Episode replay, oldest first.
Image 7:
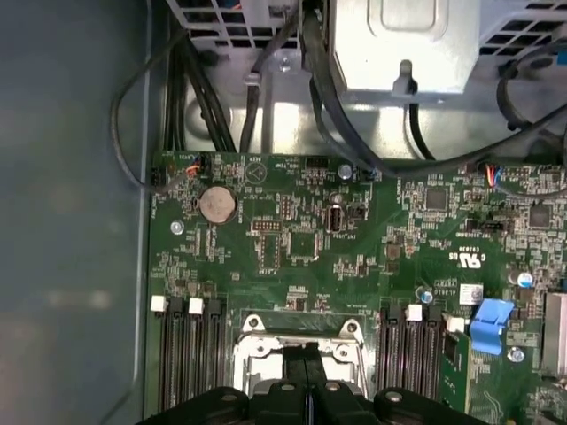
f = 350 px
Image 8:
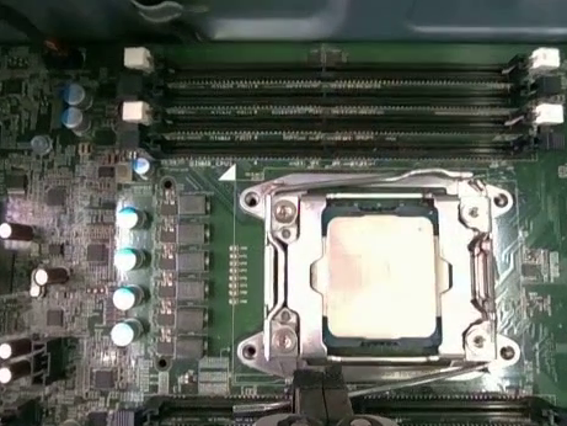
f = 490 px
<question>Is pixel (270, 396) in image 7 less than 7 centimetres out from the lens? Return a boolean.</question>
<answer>false</answer>
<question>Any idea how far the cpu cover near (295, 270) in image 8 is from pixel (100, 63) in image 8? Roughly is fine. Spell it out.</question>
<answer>eleven centimetres</answer>
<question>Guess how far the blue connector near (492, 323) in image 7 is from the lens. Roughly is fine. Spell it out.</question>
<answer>nineteen centimetres</answer>
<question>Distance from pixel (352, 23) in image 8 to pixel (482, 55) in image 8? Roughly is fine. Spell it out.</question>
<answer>five centimetres</answer>
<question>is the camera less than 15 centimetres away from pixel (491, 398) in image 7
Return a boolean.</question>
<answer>false</answer>
